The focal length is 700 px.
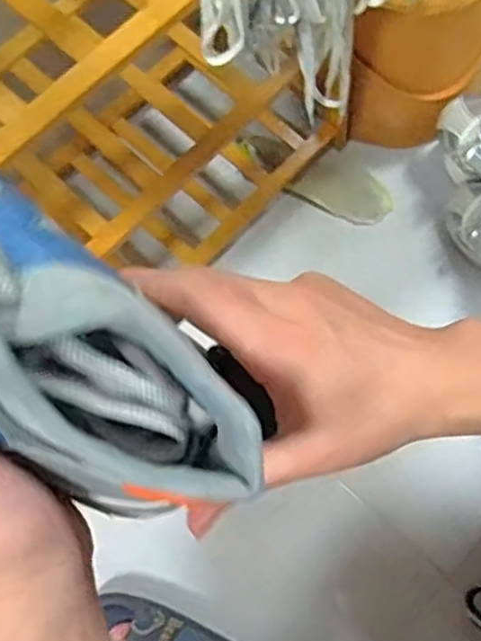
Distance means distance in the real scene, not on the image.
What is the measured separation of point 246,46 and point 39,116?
0.574 ft

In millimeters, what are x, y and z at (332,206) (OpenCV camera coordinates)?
(129, -156, 964)

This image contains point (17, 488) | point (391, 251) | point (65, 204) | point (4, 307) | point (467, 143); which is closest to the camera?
point (4, 307)

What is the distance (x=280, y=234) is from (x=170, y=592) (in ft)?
1.634

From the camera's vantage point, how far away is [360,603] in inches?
32.78

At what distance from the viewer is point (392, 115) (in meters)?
0.933

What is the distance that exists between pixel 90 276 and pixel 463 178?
2.506ft

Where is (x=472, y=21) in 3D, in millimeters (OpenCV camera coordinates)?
(265, -340, 782)

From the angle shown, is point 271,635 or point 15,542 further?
point 271,635

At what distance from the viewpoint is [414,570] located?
0.837 meters

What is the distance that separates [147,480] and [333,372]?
92 mm

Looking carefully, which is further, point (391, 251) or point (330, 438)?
point (391, 251)

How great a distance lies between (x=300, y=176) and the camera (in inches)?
38.70

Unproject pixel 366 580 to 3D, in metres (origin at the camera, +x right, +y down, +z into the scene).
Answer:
(0.157, 0.324, 0.843)

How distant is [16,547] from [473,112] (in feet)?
2.570

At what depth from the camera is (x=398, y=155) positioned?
38.93 inches

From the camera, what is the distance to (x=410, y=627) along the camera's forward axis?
81.3cm

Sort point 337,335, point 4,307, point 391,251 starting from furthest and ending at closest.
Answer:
point 391,251, point 337,335, point 4,307

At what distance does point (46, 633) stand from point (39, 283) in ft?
0.442

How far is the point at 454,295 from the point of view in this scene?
957mm

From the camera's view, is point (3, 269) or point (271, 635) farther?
point (271, 635)

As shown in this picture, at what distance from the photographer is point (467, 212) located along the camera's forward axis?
0.897 metres

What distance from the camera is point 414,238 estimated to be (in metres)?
0.967
